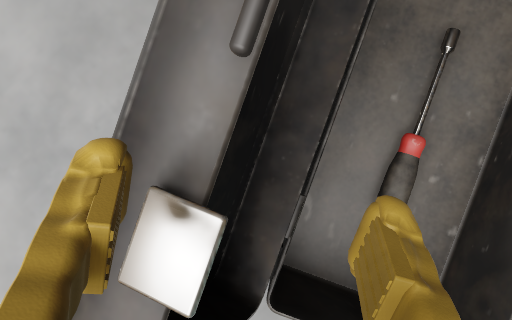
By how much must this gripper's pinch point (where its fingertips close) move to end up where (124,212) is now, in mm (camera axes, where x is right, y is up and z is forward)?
(-38, -1, -8)

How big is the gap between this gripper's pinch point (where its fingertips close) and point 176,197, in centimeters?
3.1

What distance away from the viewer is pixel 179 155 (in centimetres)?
15.8

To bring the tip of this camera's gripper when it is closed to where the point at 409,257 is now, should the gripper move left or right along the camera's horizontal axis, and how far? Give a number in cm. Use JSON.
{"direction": "right", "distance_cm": 4.5}

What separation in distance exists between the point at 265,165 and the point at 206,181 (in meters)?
0.207

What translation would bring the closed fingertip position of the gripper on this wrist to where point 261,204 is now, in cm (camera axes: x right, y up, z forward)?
(0.8, -2.3, 22.2)

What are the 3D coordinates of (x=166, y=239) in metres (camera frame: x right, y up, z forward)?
(-0.033, -0.029, 0.150)

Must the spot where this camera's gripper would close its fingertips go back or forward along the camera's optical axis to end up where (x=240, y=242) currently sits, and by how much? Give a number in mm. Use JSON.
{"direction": "forward", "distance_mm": 226}

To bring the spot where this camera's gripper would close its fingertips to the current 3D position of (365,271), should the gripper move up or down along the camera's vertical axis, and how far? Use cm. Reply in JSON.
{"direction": "down", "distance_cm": 1.8}

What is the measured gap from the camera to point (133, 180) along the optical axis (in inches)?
6.44

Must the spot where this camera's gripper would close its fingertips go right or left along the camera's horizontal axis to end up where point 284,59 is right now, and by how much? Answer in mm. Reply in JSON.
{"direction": "right", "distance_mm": 27}

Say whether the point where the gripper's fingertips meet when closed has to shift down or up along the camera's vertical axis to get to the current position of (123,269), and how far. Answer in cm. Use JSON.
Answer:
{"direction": "down", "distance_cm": 2.6}

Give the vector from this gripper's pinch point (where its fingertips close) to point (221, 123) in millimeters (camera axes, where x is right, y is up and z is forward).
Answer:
(-10, 30, 18)

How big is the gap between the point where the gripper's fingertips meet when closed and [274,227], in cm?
22.3

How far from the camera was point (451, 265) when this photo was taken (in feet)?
1.519

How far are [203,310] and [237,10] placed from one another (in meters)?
0.232

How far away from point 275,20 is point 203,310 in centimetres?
22.4

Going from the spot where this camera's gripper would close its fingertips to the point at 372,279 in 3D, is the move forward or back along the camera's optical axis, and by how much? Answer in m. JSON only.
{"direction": "back", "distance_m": 0.018}

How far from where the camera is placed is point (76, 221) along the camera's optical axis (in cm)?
9.1

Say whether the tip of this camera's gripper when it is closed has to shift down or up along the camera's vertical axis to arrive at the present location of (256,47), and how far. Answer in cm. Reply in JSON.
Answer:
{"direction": "up", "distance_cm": 5.8}
